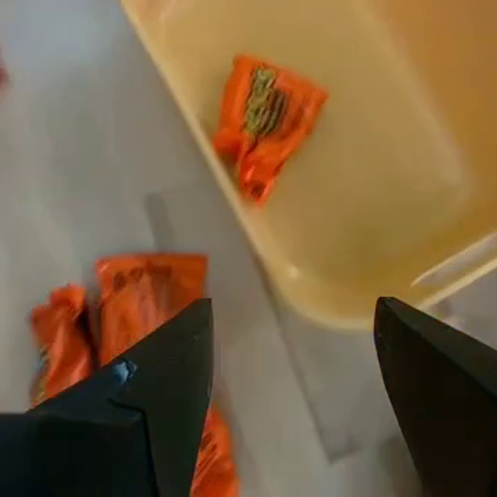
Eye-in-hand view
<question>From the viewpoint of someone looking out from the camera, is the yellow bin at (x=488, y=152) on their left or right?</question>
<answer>right</answer>
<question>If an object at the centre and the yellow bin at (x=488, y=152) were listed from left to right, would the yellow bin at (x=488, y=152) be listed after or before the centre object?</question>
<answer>after</answer>
